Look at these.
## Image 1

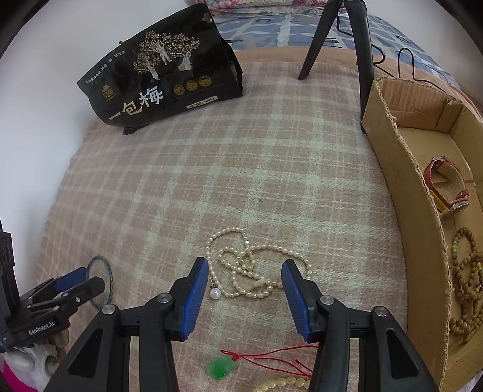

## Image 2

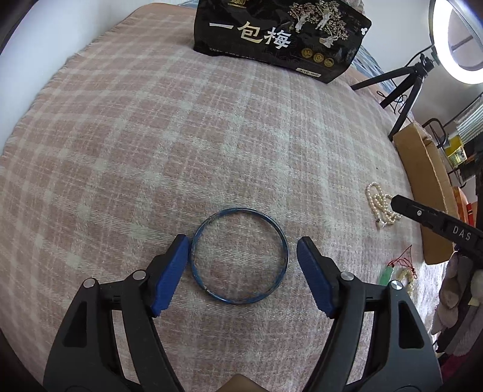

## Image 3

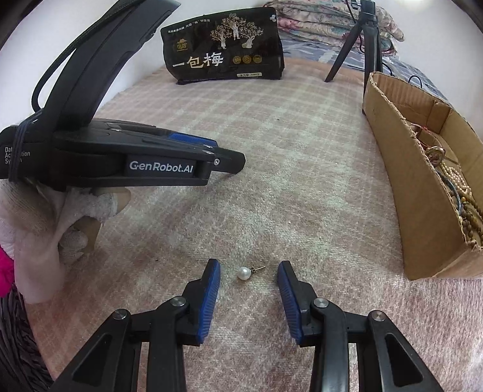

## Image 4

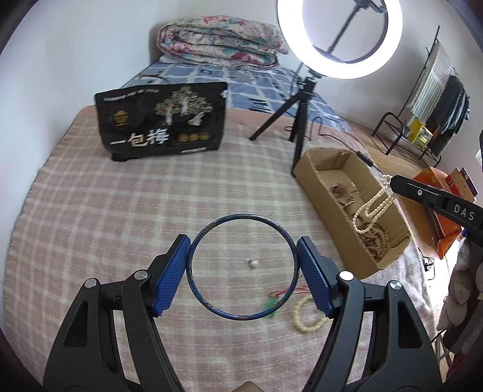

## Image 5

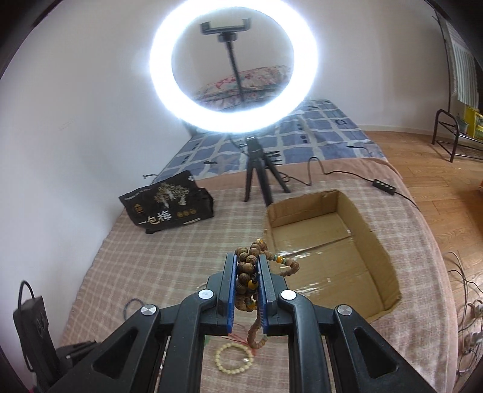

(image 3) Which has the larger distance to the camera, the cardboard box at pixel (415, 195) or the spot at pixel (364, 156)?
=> the spot at pixel (364, 156)
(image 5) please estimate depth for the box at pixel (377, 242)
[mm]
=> ~238 mm
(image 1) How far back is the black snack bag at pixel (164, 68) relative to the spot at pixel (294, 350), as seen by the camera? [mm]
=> ~96 mm
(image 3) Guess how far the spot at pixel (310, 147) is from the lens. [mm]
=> ~182 mm
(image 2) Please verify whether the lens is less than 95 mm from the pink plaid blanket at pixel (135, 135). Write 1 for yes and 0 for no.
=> 0
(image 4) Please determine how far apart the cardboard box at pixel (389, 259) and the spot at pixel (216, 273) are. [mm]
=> ~284 mm
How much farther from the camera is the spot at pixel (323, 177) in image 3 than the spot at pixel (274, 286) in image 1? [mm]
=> 29 mm
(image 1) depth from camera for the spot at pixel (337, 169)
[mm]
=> ~157 mm
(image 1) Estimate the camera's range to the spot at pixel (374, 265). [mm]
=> ~113 mm
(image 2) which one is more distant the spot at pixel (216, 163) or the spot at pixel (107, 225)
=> the spot at pixel (216, 163)
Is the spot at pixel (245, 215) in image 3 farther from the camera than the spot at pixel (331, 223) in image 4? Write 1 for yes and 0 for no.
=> 0
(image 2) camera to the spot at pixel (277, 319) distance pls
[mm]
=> ~112 mm
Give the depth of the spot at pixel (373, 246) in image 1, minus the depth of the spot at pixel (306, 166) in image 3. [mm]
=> -48 mm
